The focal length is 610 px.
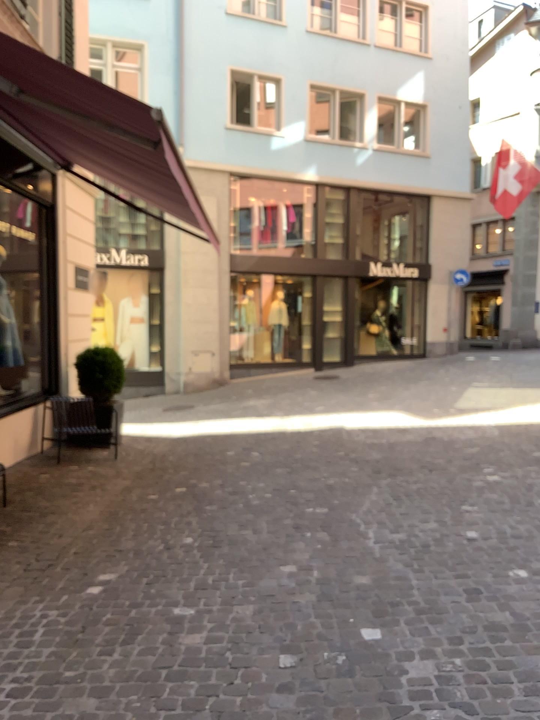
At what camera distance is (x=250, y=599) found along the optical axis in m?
3.19

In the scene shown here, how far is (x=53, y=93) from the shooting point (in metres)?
3.60

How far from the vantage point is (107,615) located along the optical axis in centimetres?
308

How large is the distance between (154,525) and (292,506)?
3.51ft

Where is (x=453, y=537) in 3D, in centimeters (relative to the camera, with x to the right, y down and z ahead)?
(119, 117, 397)

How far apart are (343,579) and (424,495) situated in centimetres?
173

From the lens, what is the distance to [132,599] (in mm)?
3270

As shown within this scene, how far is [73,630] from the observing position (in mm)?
2943

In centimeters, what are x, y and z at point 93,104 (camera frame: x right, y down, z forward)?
(-105, -149, 356)

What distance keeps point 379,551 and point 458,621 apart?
0.98 meters

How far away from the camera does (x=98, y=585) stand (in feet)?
11.4

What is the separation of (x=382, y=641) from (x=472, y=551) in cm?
127

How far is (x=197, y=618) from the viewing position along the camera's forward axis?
2998 millimetres

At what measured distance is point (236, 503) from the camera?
16.2 ft

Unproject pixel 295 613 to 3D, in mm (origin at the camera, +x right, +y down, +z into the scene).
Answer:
(120, 1263, 3000)

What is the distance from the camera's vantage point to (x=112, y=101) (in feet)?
11.7
